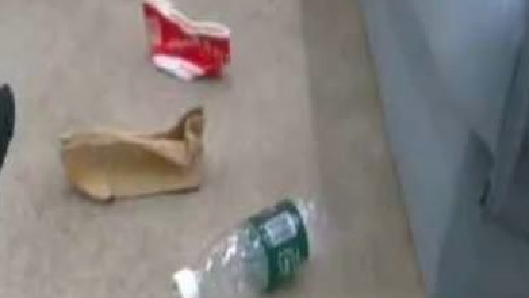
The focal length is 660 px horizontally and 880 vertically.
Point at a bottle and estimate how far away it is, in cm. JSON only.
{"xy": [246, 253], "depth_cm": 71.6}
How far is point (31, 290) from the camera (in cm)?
70.4
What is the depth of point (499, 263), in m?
0.71
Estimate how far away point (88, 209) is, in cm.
80.7
